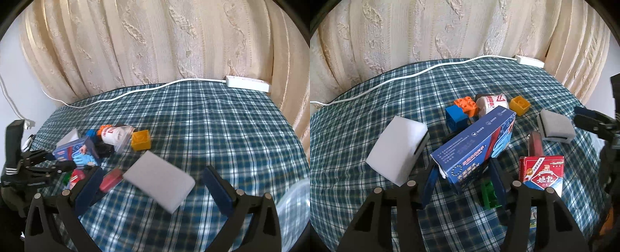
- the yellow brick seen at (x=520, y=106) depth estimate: 202 millimetres
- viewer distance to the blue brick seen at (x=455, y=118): 157 millimetres
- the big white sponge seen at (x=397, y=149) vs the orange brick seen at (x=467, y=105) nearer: the big white sponge
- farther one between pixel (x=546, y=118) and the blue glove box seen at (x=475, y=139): pixel (x=546, y=118)
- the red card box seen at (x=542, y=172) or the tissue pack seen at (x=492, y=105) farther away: the tissue pack
